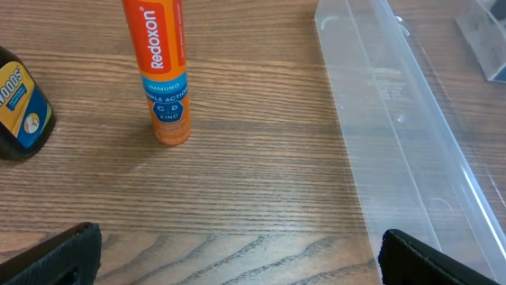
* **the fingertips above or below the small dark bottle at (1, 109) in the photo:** below
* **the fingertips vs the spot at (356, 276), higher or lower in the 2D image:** higher
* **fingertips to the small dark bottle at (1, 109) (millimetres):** 164
